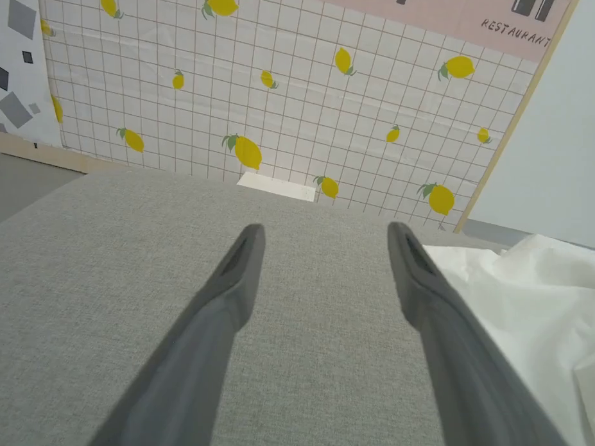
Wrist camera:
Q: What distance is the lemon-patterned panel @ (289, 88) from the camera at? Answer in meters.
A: 0.822m
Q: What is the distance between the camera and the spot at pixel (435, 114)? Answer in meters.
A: 0.809m
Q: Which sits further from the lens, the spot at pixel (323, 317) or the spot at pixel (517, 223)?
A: the spot at pixel (517, 223)
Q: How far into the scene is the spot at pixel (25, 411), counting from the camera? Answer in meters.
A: 0.176m
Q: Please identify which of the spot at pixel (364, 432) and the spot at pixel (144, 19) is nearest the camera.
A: the spot at pixel (364, 432)
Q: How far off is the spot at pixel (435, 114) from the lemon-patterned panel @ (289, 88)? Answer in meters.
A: 0.393m
